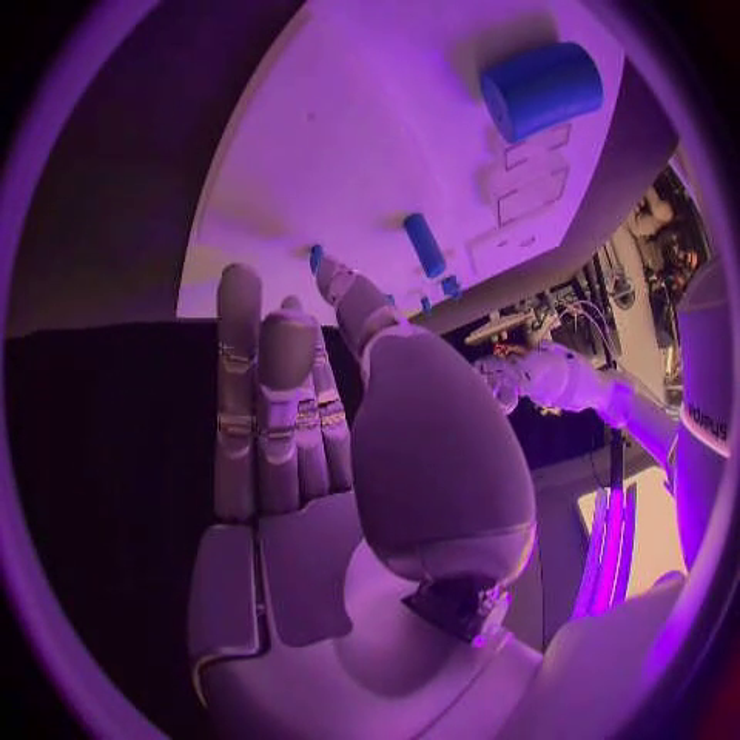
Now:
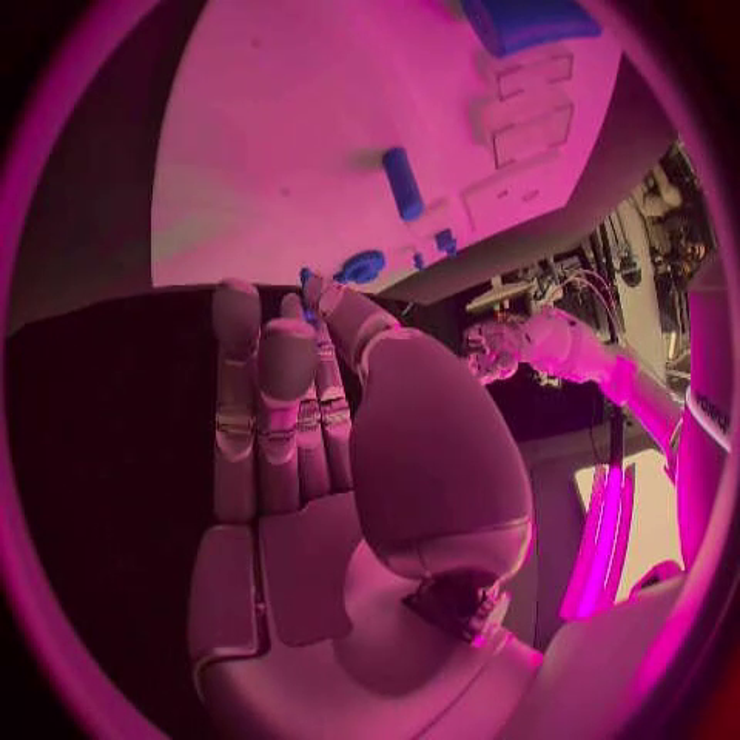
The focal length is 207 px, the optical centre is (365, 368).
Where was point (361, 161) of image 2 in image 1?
[385, 222]
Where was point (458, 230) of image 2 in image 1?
[462, 275]
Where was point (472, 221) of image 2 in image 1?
[474, 266]
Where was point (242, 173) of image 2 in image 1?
[282, 226]
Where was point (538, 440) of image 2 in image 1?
[540, 468]
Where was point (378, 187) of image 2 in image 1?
[397, 243]
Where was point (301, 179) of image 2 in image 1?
[332, 235]
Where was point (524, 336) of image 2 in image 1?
[524, 374]
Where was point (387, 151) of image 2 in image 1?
[409, 216]
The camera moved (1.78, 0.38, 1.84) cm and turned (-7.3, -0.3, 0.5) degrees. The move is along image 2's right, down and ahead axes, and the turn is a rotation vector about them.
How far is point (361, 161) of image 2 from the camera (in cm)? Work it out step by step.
In image 1: (385, 222)
Lens distortion: too large to triangulate
Estimated depth ≈ 11.1 cm
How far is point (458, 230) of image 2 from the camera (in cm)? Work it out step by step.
In image 1: (462, 275)
Lens distortion: too large to triangulate
Estimated depth ≈ 24.4 cm
